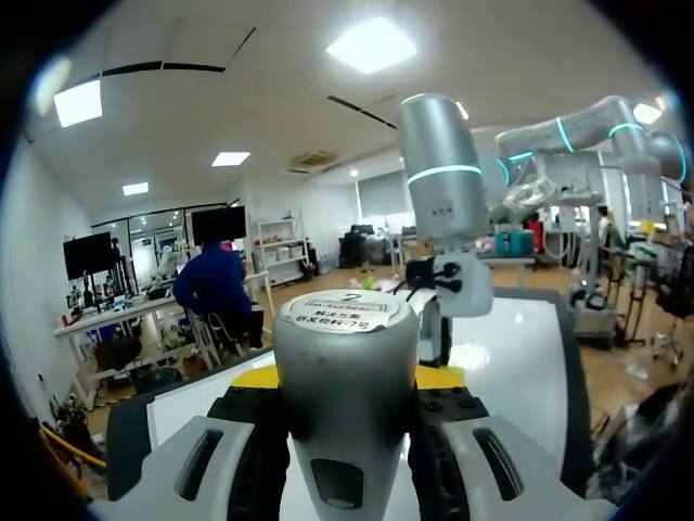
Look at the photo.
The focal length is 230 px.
far object pixel (x=277, y=231) vs pixel (x=485, y=99)	pixel (x=277, y=231)
range to pixel (x=446, y=104) (metres)	0.21
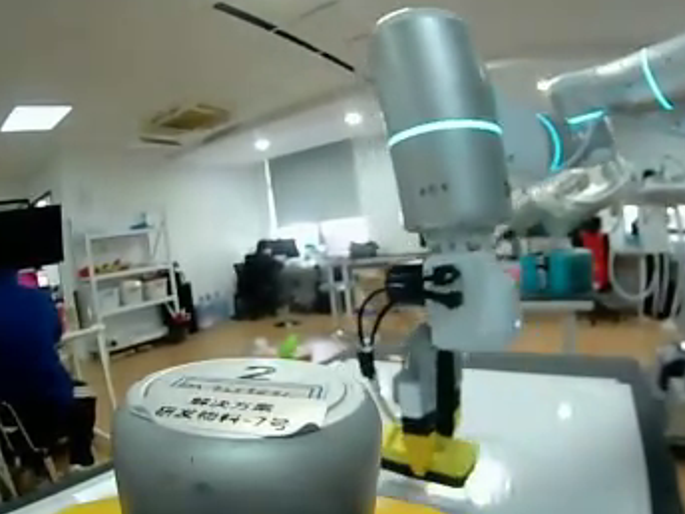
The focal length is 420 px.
far object pixel (x=327, y=86) vs pixel (x=146, y=84)	pixel (x=327, y=86)
range to pixel (x=534, y=30) (metres)	2.97
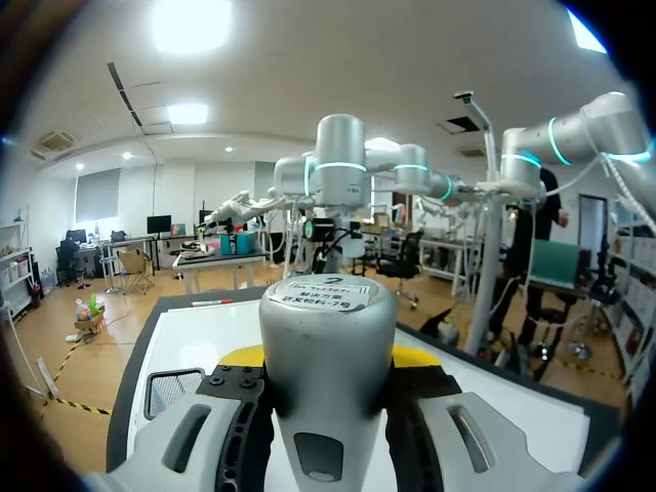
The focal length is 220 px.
far object pixel (x=434, y=300) vs pixel (x=347, y=115)	pixel (x=434, y=300)
range to pixel (x=165, y=273) (metres)	3.58
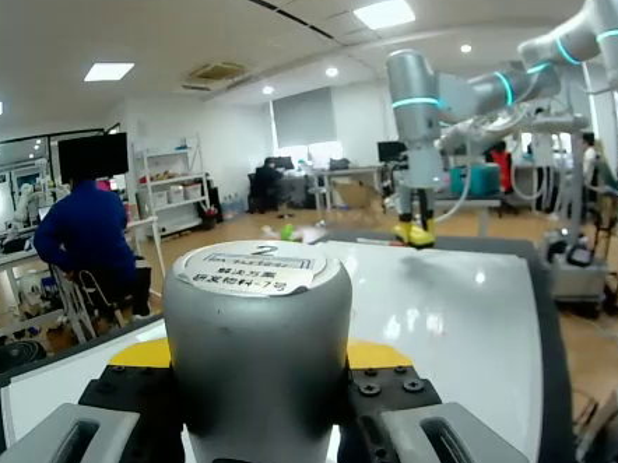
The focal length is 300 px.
far object pixel (x=488, y=372) vs pixel (x=46, y=91)	pixel (x=46, y=91)
range to pixel (x=271, y=193) (metres)	5.88
